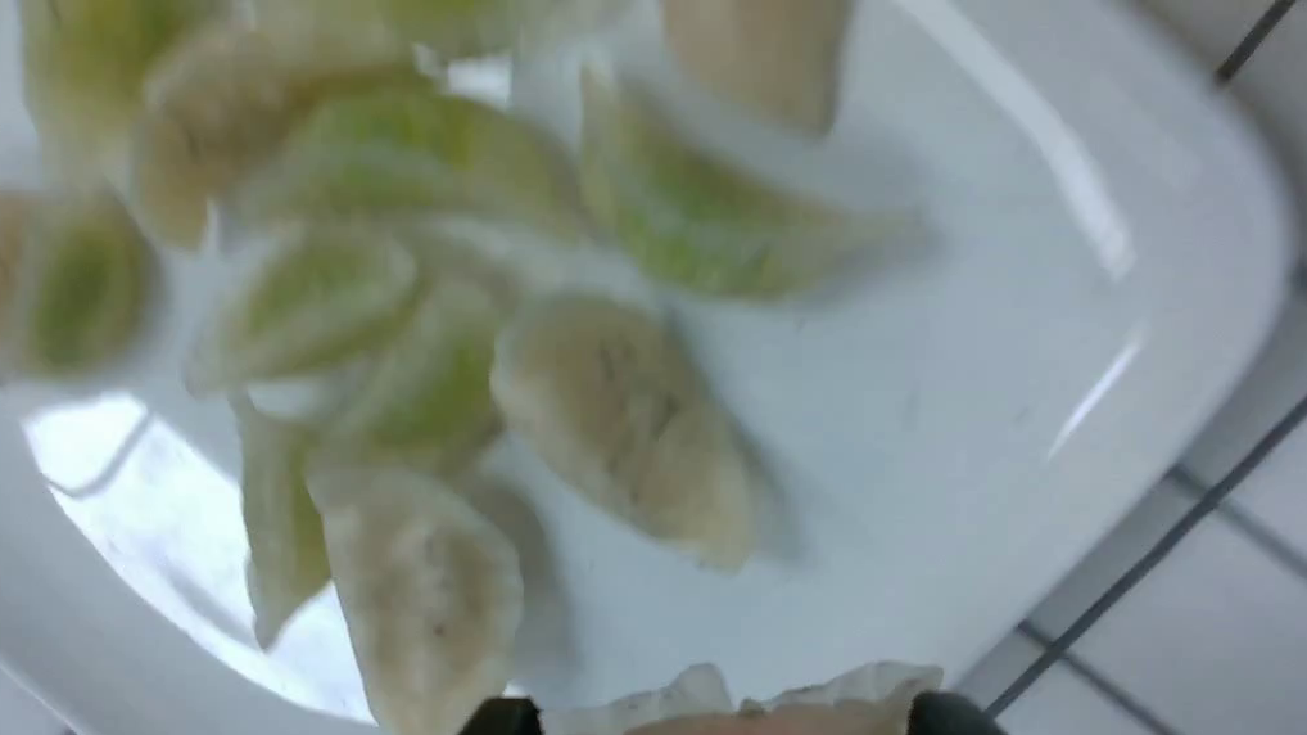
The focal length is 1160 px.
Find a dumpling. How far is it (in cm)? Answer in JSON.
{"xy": [604, 400], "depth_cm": 20.7}
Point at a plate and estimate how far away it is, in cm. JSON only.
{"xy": [969, 400], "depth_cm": 20.8}
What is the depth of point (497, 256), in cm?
21.5
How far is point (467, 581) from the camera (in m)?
0.222
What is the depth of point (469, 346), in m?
0.216
